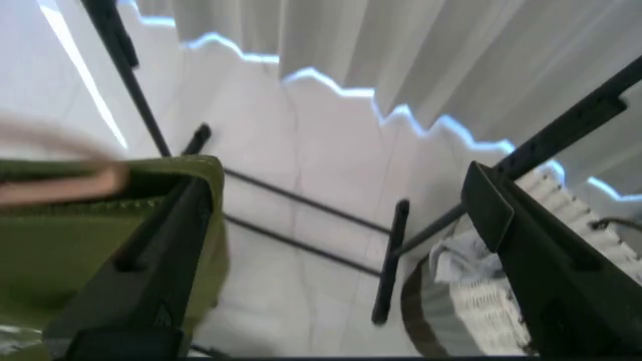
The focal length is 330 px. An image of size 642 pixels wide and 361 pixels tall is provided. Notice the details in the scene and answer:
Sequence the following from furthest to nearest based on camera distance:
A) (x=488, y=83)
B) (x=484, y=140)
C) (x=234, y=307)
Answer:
(x=484, y=140), (x=488, y=83), (x=234, y=307)

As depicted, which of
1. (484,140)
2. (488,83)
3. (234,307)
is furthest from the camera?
(484,140)

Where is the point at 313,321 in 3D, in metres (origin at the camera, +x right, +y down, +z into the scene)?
(-0.018, 0.388, 0.889)

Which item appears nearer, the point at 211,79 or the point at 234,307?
the point at 234,307

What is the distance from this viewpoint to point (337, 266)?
38.01 inches

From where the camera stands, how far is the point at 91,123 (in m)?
1.037

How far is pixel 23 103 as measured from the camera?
3.358 ft

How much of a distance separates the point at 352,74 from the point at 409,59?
0.766ft

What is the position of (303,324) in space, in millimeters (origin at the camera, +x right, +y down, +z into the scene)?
(-45, 394, 882)

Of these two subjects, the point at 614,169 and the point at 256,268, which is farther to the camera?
the point at 614,169

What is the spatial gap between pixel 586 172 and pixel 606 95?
3.437ft

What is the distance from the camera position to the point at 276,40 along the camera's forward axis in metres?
1.200

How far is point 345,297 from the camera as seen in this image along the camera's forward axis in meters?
0.929

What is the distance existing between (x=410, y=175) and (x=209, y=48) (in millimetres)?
911

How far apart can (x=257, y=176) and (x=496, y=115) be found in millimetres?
853

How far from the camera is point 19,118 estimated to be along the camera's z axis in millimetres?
996

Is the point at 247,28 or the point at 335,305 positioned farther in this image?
the point at 247,28

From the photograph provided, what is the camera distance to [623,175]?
3.801ft

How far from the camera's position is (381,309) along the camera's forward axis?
0.910 meters

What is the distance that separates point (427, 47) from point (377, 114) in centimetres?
32.0

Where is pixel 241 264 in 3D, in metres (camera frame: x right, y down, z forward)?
(-0.224, 0.240, 0.924)

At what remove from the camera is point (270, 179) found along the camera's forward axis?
3.469 feet

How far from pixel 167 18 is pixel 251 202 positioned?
0.831 metres
